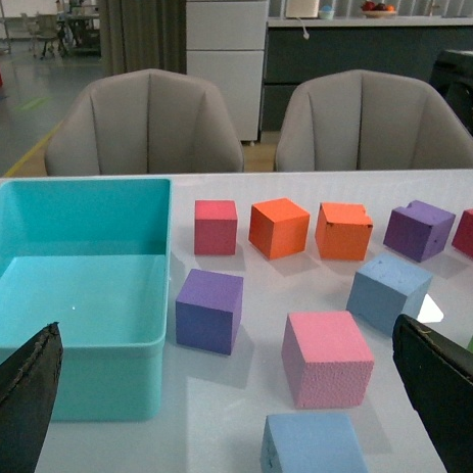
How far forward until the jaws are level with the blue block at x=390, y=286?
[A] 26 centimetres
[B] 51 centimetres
[A]

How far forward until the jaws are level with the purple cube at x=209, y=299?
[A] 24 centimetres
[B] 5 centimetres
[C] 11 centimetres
[A]

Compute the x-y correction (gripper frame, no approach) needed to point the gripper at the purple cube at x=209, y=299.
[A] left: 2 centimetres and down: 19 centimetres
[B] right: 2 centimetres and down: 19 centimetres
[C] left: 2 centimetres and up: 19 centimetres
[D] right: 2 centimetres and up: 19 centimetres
[B]

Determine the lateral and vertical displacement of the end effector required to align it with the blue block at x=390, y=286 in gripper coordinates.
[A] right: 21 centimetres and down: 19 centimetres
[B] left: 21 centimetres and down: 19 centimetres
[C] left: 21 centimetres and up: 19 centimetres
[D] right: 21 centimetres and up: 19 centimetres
[A]

